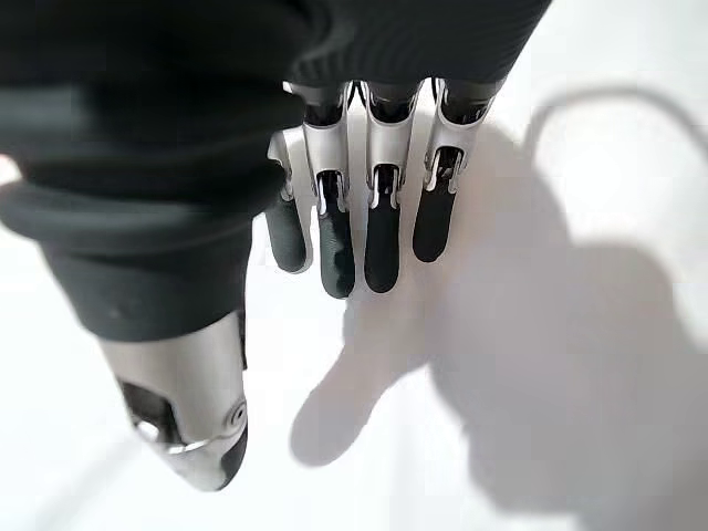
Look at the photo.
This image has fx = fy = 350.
is pixel x=451, y=382 behind pixel x=461, y=137 depth-wise
Answer: Yes.
Looking at this photo, what's the depth of pixel x=289, y=261? Answer in a sentence.
Answer: The estimated depth of pixel x=289, y=261 from the camera is 15.3 centimetres.
How far back from the lens is pixel x=572, y=164? Answer in a sentence.
Answer: Seen from the camera, pixel x=572, y=164 lies at a depth of 16.1 centimetres.
I need to know if pixel x=538, y=423 is closer than 20 centimetres to the camera.
Answer: Yes.
Depth of pixel x=544, y=318 from the viewer? Answer in a sentence.
Answer: The estimated depth of pixel x=544, y=318 from the camera is 15.1 centimetres.
distance from camera to pixel x=633, y=143? Answer in a sentence.
Answer: Pixel x=633, y=143 lies at roughly 16.1 centimetres from the camera.
